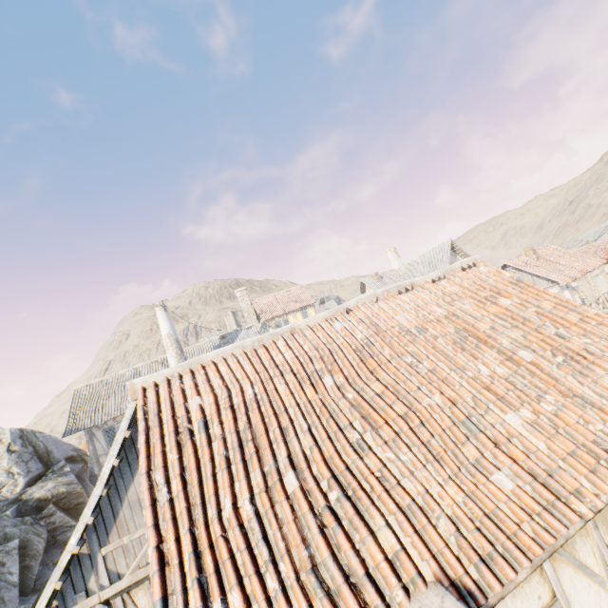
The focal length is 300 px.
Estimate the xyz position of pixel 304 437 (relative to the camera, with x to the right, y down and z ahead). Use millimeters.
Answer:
(6, 1763, 4016)

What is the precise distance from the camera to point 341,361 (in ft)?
16.6

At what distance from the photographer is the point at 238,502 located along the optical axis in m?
3.43

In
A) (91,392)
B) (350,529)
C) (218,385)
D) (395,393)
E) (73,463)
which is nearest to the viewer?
(350,529)

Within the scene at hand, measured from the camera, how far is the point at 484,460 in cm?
353

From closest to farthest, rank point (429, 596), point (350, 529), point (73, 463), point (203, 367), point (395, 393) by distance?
point (429, 596)
point (350, 529)
point (395, 393)
point (203, 367)
point (73, 463)

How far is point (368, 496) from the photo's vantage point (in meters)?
3.36

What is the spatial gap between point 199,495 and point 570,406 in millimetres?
4812

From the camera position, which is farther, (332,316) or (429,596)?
(332,316)

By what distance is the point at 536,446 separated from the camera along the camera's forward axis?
3.68 metres

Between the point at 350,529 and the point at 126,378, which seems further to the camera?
the point at 126,378

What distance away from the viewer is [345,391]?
14.9 feet

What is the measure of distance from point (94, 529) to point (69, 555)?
396 millimetres

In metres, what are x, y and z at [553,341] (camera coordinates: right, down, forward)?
(4.13, 0.62, 5.04)

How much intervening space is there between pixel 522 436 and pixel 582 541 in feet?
3.37

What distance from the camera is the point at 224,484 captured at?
355 cm

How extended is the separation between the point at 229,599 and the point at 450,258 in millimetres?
31972

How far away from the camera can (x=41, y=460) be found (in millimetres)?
14758

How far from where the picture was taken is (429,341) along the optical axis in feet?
17.2

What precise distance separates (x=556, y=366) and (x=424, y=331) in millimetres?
1927

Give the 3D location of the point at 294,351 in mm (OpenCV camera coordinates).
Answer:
(-175, 842, 5336)

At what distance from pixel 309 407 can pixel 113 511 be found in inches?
156

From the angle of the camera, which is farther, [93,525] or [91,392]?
[91,392]
